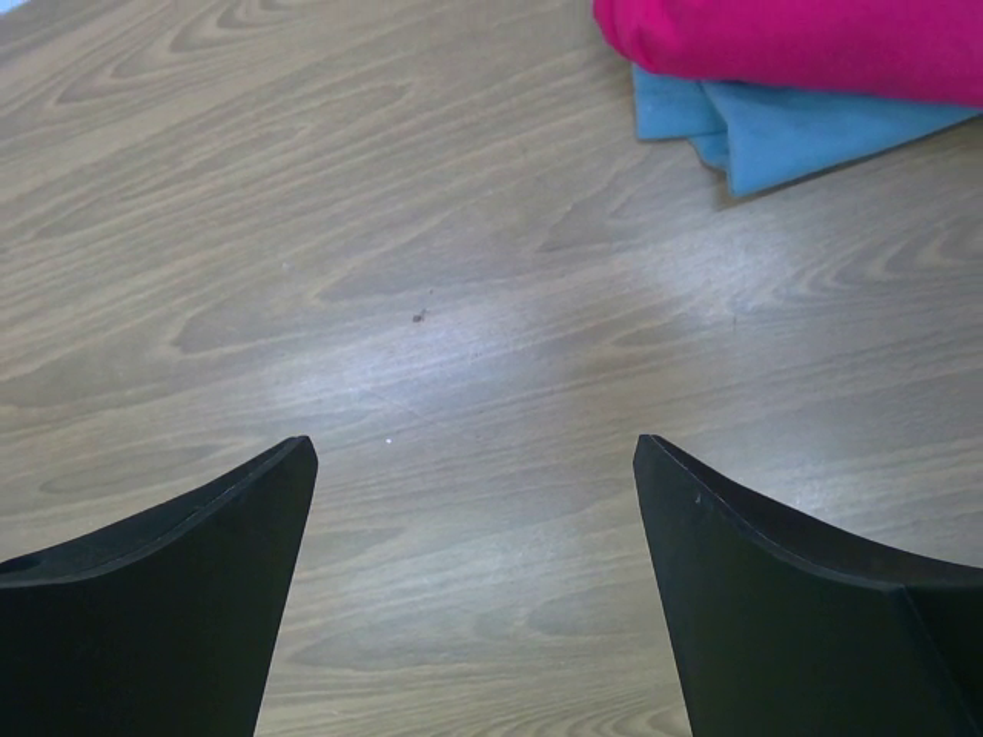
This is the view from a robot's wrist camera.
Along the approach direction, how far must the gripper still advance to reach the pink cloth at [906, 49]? 5.5 in
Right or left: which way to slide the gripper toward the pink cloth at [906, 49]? right
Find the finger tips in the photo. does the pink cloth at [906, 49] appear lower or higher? higher
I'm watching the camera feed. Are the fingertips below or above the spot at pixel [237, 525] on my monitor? above
